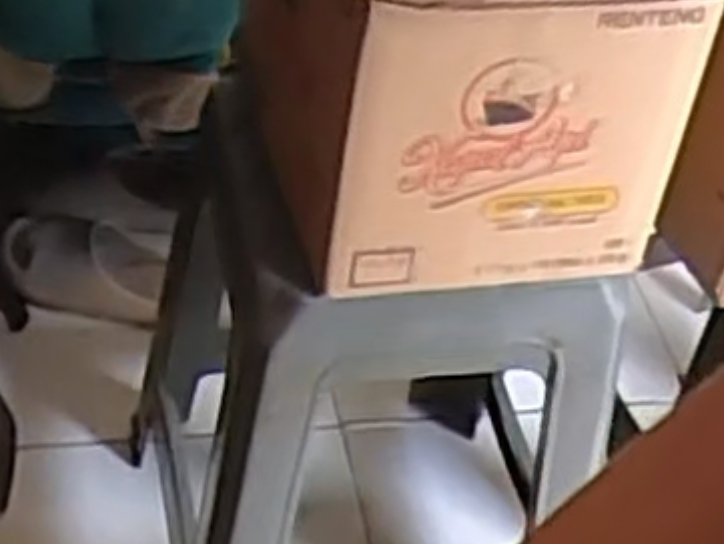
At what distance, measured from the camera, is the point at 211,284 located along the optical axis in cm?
132.7

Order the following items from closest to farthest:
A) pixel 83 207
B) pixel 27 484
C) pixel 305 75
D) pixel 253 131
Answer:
pixel 305 75
pixel 253 131
pixel 27 484
pixel 83 207

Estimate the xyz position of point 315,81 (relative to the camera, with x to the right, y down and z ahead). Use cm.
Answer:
(-2.9, -12.1, 87.9)

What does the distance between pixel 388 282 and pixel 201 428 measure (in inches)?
20.96

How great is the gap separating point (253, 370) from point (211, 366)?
41.0 centimetres

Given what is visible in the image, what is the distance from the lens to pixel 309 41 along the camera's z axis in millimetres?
867

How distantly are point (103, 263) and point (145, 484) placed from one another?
0.27 metres

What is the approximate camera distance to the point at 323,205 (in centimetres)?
91.1

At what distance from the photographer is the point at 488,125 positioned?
819 millimetres

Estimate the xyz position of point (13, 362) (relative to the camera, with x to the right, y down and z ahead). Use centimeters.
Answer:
(-35.2, 9.1, 140.3)

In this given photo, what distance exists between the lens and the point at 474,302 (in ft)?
3.03

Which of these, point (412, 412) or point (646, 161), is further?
point (412, 412)

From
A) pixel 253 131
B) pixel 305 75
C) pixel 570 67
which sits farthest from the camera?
pixel 253 131

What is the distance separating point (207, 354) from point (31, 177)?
12.15 inches

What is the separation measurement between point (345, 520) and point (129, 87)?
47.3cm

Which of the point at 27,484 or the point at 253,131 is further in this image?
the point at 27,484

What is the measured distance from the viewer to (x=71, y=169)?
4.908 ft

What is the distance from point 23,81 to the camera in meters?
1.29

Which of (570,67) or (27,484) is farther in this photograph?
(27,484)

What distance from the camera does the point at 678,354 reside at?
1.59m

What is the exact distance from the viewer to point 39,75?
1.30 m

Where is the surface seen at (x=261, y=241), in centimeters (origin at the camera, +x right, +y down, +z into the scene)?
(-6.6, -2.0, 91.4)

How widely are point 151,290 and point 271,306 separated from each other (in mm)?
600
